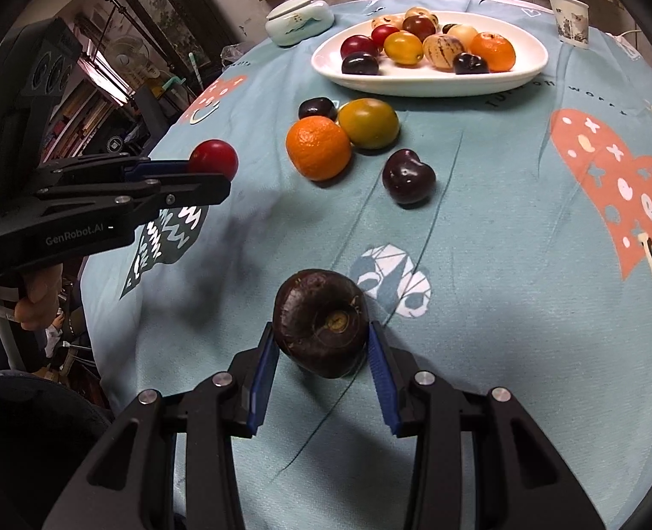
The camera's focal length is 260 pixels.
the dark brown round fruit at x=321, y=323 z distance from camera (millimeters):
106
measured depth of the spot at x=142, y=281 (millimeters):
223
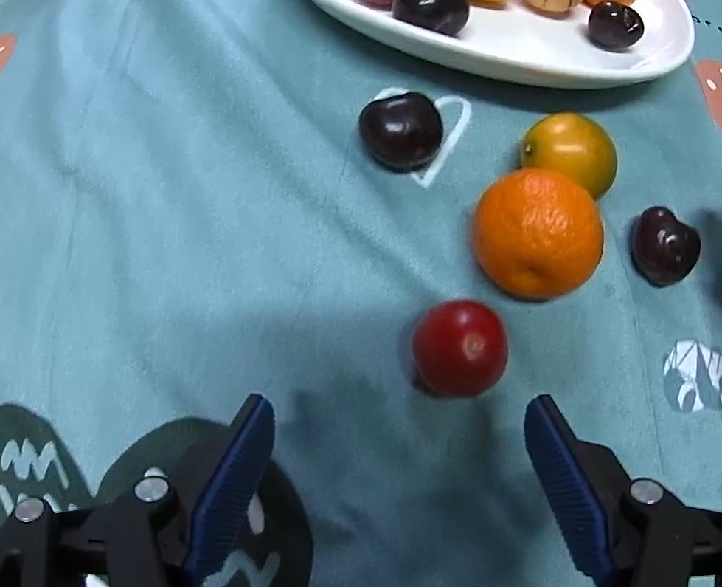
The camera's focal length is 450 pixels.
the dark plum at x=400, y=131 z distance from camera (millimeters):
159
measured depth of the white oval plate at x=545, y=69 (millimeters):
150
